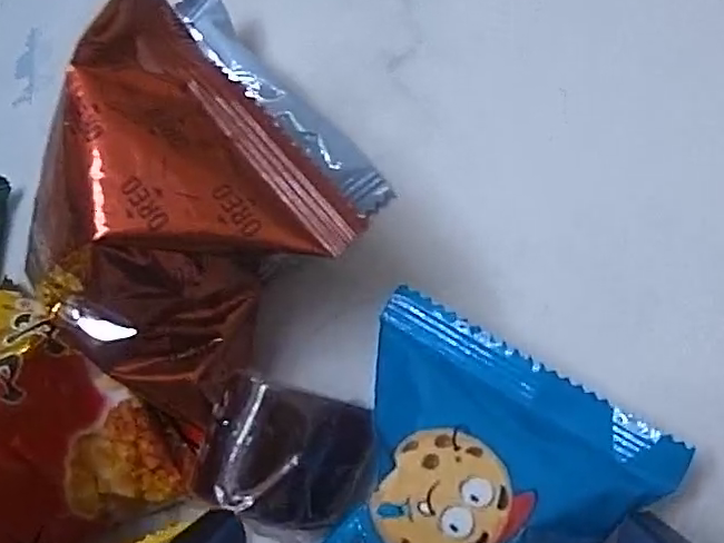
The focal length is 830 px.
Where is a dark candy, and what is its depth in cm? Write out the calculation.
Location: (290, 454)
Opposite edges: (263, 525), (307, 390)
Span in pixels = sqrt((307 - 263)**2 + (525 - 390)**2) = 142 px
True span ~ 3.0 cm
Distance = focal length * true span / span in pixels = 830 * 3.0 / 142 = 17.5 cm
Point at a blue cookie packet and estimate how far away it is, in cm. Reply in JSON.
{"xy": [450, 532], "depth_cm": 14.8}
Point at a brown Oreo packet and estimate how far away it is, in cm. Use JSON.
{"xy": [172, 165], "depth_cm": 15.4}
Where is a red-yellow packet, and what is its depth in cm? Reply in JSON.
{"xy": [3, 433], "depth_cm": 16.4}
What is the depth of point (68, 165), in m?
0.157
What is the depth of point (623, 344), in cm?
18.3
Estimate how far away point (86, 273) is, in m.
0.160
